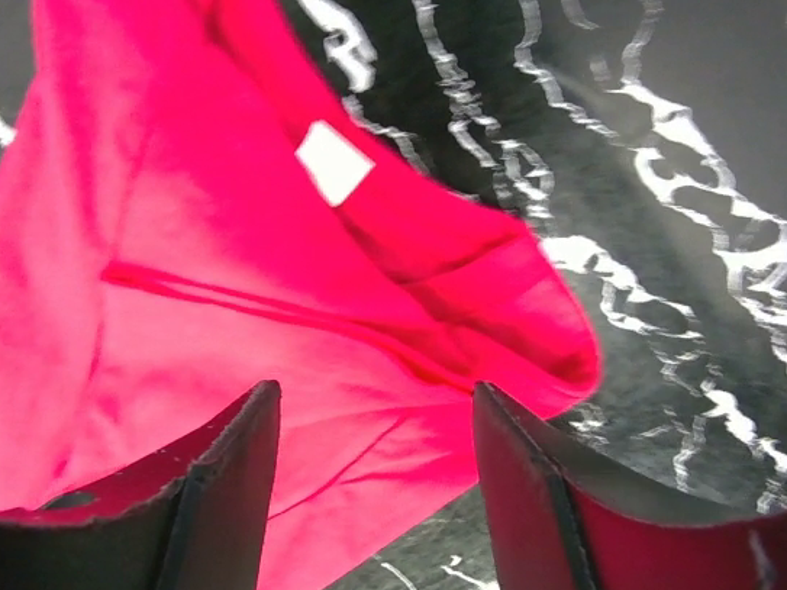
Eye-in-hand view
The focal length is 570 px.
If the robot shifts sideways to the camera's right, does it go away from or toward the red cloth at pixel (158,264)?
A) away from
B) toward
A)
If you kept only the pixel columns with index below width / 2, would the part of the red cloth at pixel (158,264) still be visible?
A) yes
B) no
A)
